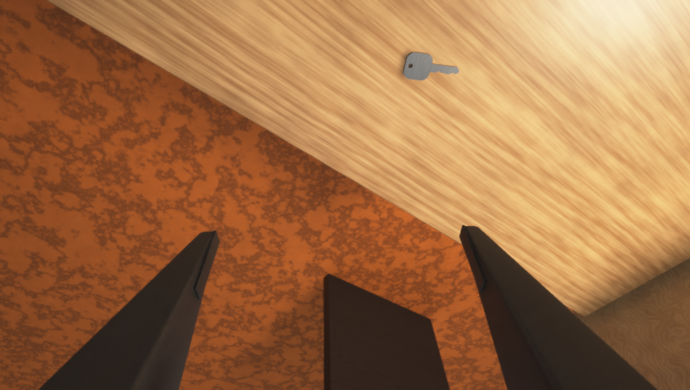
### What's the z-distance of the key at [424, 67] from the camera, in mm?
About 341 mm from the camera.

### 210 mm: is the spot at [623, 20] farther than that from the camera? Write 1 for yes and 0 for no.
1

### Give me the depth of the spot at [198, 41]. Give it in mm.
About 320 mm from the camera.

